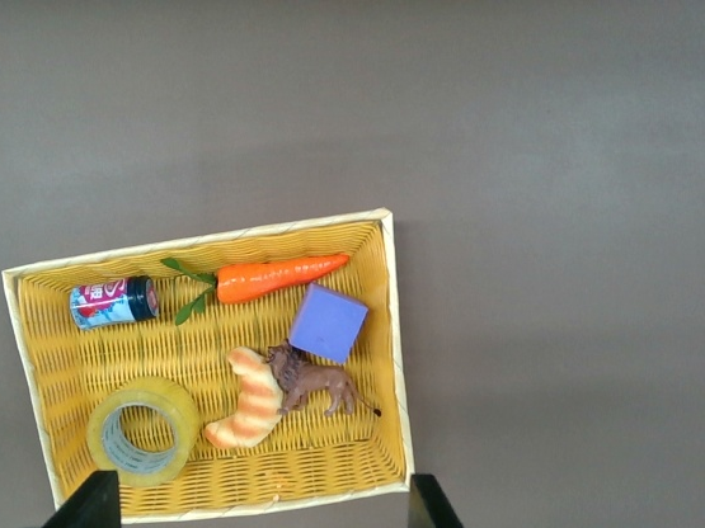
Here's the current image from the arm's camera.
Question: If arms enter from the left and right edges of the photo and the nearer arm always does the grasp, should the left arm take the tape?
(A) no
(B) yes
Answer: B

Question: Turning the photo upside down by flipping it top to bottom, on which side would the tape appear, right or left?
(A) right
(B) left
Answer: B

